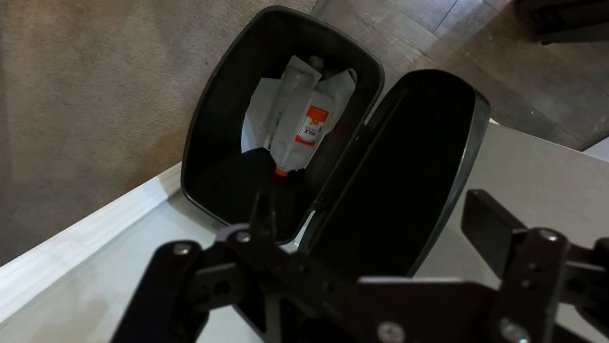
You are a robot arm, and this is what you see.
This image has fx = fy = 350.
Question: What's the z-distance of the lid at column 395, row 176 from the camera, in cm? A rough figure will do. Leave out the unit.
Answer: 49

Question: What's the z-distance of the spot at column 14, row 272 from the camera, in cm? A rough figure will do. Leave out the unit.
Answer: 41

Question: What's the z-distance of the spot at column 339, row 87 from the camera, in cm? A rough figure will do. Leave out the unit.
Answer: 89

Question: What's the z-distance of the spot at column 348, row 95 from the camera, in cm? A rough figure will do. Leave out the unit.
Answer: 86

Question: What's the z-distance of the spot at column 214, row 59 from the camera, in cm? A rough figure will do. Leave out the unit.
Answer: 113

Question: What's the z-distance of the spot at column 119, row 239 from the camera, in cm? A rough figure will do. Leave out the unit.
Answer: 55

